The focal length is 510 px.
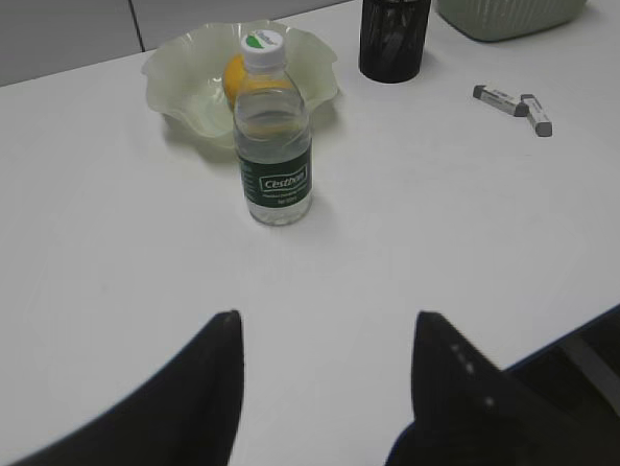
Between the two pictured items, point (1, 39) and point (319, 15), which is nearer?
point (1, 39)

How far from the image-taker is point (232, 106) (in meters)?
0.588

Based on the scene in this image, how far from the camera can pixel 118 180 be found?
20.20 inches

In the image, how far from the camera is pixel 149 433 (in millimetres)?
72

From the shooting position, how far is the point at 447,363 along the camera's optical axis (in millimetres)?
93

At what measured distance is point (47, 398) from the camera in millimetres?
366

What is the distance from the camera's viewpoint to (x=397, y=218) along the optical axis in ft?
1.548

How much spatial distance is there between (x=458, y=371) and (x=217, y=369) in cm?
4.3

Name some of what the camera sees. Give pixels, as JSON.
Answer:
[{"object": "small clear plastic water bottle", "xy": [275, 136]}]

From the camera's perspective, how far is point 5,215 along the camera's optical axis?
0.483m

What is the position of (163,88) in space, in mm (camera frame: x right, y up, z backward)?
(-159, 157, -554)

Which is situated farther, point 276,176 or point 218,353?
point 276,176

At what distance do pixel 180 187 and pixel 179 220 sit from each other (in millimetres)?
46

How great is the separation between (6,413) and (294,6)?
2.022 feet

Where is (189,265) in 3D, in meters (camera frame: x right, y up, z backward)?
(-0.103, -0.028, -0.440)

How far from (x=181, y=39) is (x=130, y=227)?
0.250m

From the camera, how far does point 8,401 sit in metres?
0.366

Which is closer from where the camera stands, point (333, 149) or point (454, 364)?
point (454, 364)
